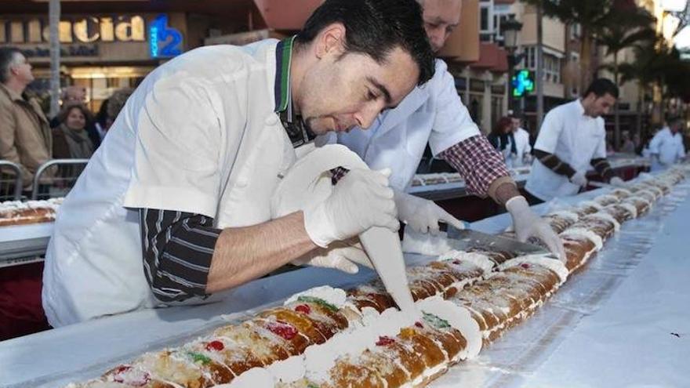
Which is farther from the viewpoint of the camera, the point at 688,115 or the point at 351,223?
the point at 688,115

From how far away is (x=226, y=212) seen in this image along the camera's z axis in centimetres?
174

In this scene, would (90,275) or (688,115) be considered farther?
(688,115)

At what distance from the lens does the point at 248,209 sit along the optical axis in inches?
68.9

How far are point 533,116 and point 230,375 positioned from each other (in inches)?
1344

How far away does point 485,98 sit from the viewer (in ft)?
85.1

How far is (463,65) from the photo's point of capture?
73.4 feet

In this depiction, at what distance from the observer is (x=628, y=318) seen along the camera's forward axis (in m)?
1.90

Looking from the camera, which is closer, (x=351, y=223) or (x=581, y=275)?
(x=351, y=223)

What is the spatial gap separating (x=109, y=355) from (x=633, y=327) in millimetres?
1192

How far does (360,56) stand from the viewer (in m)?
1.54

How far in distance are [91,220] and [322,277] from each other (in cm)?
77

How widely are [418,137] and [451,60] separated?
1856 cm

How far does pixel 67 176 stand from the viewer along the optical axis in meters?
5.23

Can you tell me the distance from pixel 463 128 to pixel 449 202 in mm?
2666

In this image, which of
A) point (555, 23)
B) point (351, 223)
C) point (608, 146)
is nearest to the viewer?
point (351, 223)

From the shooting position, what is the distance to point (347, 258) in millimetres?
1944

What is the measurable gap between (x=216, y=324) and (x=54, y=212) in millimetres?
1994

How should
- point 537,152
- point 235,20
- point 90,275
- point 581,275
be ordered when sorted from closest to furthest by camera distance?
1. point 90,275
2. point 581,275
3. point 537,152
4. point 235,20

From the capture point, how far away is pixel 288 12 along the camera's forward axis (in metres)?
14.8

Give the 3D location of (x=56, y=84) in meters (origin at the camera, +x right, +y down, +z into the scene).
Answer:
(-3.16, -1.20, 8.36)

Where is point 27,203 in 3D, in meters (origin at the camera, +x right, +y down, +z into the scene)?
(-1.50, 0.04, 3.62)

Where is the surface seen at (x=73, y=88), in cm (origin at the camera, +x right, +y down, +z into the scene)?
(-224, -87, 629)
